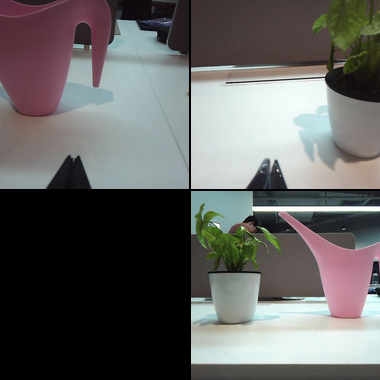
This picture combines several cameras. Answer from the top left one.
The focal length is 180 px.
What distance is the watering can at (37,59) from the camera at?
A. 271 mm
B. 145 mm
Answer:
A
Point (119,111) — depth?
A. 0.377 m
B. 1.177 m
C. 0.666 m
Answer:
A
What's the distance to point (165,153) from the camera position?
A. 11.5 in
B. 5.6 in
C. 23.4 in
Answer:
A
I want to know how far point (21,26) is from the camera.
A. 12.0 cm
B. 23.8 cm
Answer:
B
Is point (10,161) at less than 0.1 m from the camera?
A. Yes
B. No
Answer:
B
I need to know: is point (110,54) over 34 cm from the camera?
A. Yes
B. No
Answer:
A
